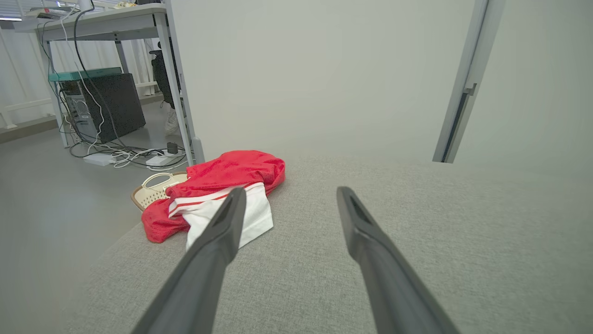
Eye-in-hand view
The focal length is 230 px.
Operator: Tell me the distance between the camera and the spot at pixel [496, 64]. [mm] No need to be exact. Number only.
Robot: 605
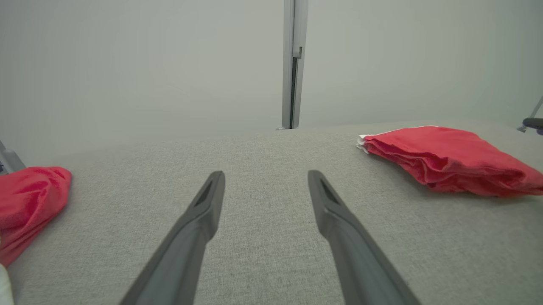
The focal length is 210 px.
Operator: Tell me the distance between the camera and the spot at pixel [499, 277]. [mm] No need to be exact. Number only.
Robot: 166
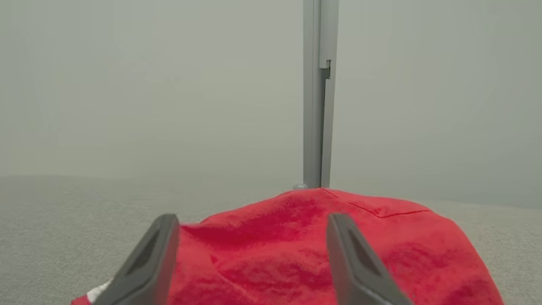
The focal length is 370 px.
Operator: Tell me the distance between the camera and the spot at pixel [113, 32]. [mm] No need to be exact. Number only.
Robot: 822
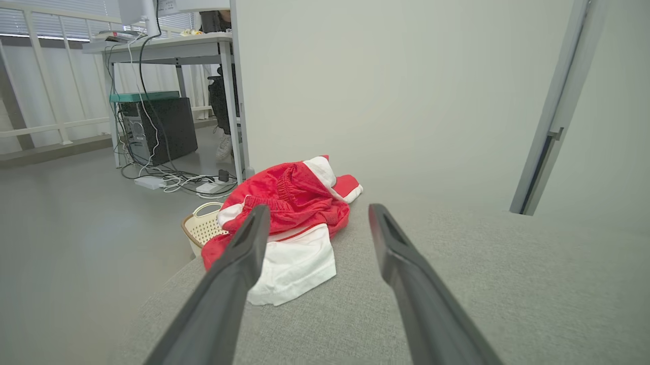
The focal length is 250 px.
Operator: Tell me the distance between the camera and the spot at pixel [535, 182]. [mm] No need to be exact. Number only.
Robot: 706
